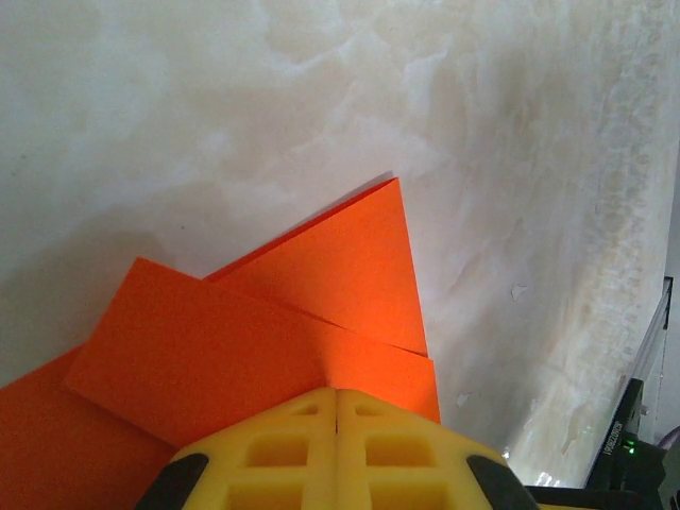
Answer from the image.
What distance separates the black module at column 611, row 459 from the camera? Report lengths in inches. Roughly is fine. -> ~14 in.
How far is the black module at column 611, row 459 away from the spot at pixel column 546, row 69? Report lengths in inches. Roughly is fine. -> ~14 in.
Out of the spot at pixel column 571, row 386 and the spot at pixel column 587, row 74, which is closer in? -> The spot at pixel column 587, row 74.
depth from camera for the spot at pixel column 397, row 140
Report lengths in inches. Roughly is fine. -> ~4 in.
